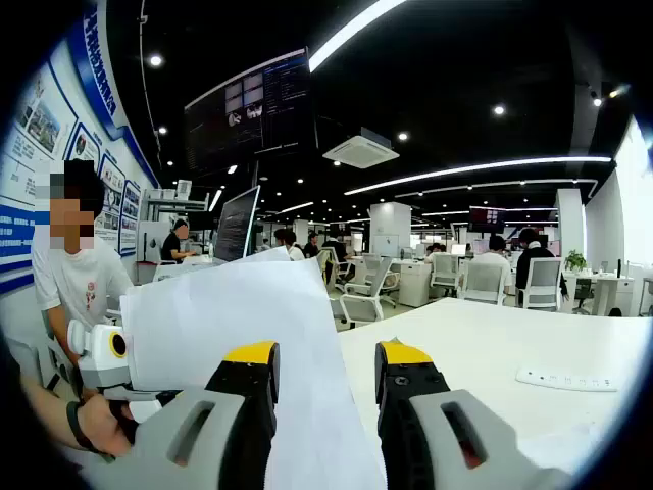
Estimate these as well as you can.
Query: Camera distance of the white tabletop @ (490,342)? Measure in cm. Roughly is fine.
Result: 39 centimeters or so.
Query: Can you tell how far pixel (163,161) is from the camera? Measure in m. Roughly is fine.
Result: Pixel (163,161) sits about 3.50 meters away.
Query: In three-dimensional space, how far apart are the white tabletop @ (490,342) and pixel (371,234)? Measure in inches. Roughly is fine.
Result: I get 181 inches.
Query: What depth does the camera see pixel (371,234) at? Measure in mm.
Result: Roughly 4922 millimeters from the viewpoint.
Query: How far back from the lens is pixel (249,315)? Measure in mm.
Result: Depth: 186 millimeters.
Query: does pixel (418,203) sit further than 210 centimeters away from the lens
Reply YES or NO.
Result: YES
